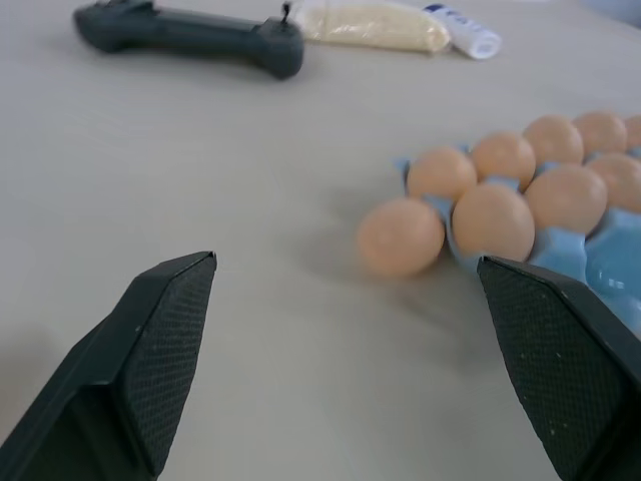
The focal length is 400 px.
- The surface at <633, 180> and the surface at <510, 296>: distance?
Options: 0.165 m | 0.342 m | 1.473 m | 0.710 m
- 0.165 m
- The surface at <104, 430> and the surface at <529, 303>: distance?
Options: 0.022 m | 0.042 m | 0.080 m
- 0.080 m
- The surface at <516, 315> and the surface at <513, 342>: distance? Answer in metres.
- 0.006 m
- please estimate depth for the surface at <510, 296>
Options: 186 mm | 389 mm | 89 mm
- 89 mm
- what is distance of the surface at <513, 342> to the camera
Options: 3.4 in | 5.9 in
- 3.4 in
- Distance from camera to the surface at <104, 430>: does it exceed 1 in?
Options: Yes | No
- Yes
